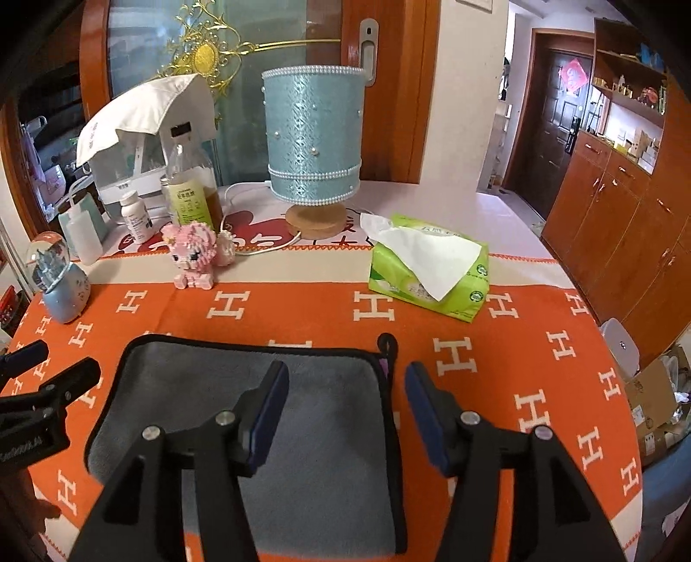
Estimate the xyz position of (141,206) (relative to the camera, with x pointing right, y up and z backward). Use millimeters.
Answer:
(-375, 166, -353)

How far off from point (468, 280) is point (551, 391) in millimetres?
170

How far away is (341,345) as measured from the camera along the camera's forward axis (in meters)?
0.27

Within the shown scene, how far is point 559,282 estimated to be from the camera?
1.128 feet

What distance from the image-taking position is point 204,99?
14.64 inches

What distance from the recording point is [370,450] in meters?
0.18

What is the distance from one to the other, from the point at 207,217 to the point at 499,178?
3.14 meters

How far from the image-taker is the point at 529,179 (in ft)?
7.23

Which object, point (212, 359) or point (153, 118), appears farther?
point (153, 118)

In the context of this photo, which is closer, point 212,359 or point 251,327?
point 212,359

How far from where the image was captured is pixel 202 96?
0.36 meters

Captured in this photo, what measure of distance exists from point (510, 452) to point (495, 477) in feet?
0.06

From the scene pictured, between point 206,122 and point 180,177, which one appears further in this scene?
point 206,122

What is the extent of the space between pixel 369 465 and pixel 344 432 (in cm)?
3.5

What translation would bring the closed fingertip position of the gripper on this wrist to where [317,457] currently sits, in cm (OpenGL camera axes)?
(-2.4, -9.0, -5.2)

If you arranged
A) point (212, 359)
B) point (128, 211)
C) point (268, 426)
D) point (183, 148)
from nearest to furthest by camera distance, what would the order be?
point (268, 426) → point (212, 359) → point (183, 148) → point (128, 211)

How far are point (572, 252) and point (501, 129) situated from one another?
1.53 metres

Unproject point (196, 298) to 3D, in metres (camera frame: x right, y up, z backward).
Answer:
(-0.193, -0.002, -0.301)

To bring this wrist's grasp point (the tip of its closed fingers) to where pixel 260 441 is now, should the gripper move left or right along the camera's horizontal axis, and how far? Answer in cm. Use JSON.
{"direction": "left", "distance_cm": 2.8}

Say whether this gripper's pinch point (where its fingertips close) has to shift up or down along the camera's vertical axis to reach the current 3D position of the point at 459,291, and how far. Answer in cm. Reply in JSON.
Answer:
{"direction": "up", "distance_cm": 4.2}

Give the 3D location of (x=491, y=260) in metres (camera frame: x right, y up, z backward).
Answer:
(0.229, 0.058, -0.370)

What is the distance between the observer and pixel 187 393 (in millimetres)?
209

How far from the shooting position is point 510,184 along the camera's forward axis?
2.45m

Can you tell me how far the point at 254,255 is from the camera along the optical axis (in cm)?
36.1

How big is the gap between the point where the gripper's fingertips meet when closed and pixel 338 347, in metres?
0.14

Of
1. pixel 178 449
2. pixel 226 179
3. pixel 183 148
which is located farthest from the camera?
pixel 226 179

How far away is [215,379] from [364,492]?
168mm
